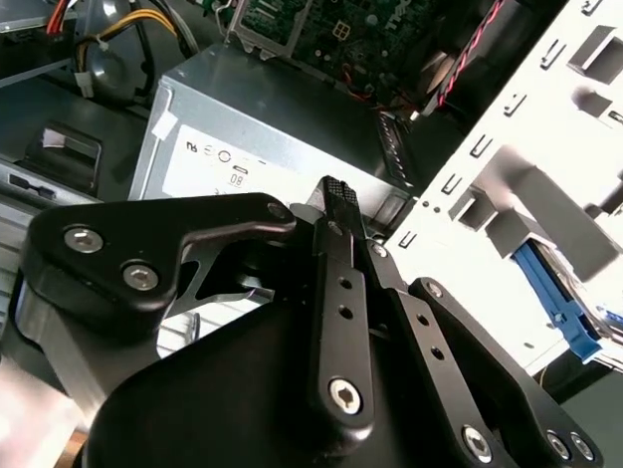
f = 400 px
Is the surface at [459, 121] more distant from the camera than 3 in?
yep
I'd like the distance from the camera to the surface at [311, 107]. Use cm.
25.4 cm
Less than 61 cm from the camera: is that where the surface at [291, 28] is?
yep
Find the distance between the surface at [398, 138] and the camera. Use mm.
289 mm
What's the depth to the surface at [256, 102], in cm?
21.2 cm
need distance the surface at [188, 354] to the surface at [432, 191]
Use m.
0.156 m
